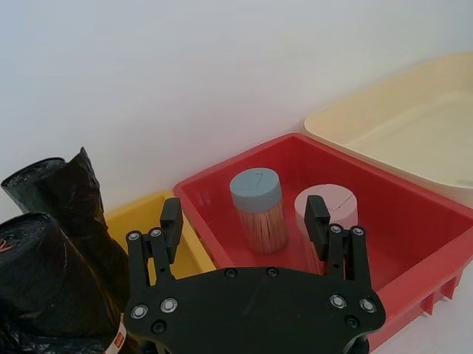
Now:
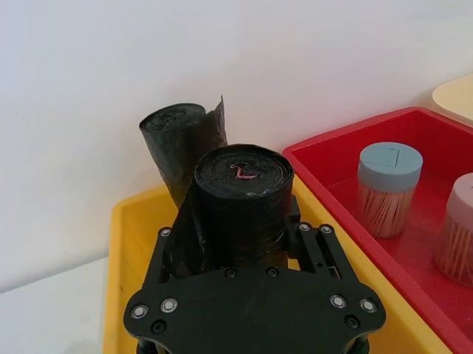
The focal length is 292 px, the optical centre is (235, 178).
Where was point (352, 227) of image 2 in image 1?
[216, 248]
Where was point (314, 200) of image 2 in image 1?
[190, 229]
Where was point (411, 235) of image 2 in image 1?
[291, 247]
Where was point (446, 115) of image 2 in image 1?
[313, 138]
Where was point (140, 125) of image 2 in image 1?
[2, 184]
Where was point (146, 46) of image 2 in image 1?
[11, 110]
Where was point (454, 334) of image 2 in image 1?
hidden
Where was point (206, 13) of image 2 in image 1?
[69, 77]
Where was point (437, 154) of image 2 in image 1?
[314, 172]
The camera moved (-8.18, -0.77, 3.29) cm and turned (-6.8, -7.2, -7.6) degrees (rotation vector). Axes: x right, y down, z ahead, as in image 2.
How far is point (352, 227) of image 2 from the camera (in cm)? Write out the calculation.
Match in image 1: (216, 248)
Lens distortion: small
Without the rotation = (216, 248) rotated by (6.8, 7.2, 7.6) degrees = (246, 212)
Parallax in x = 246 − 352 = -106 px
Pixels from centre = 246 − 235 = 11 px
Depth = (focal length × move right − pixels from centre × move ahead) / parallax = (292 × (-8.18) − 11 × 3.29) / (-106) = (-2388.56 − 36.19) / (-106) = -2424.75 / (-106) = 22.9 cm
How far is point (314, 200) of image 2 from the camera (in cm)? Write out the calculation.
Match in image 1: (190, 229)
Lens distortion: small
Without the rotation = (190, 229) rotated by (6.8, 7.2, 7.6) degrees = (223, 190)
Parallax in x = 223 − 314 = -91 px
Pixels from centre = 223 − 235 = -12 px
Depth = (focal length × move right − pixels from centre × move ahead) / parallax = (292 × (-8.18) − (-12) × 3.29) / (-91) = (-2388.56 − (-39.48)) / (-91) = -2349.08 / (-91) = 25.8 cm
